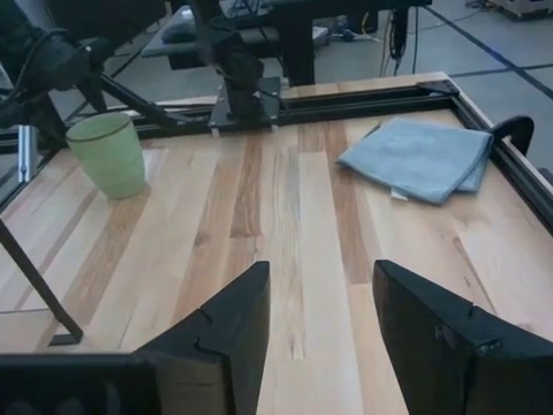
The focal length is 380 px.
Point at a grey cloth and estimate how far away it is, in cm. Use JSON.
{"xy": [421, 157], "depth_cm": 52.0}
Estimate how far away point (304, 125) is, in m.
0.667
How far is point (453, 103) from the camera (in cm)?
64.4
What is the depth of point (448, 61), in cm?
303.9
